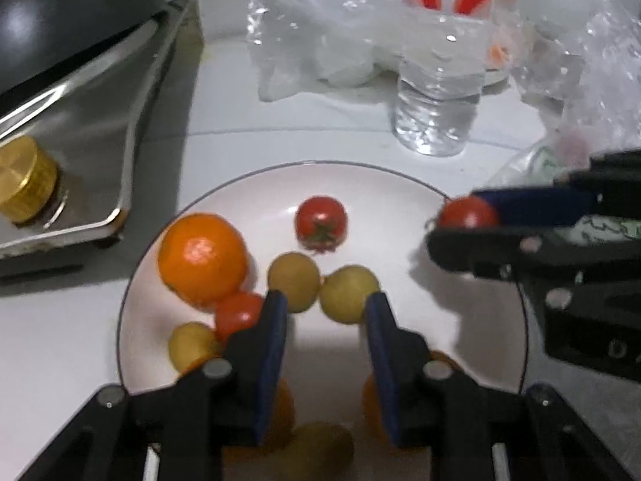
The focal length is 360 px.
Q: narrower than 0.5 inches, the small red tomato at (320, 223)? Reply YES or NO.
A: NO
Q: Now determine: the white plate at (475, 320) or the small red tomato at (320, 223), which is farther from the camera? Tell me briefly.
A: The small red tomato, it's more distant.
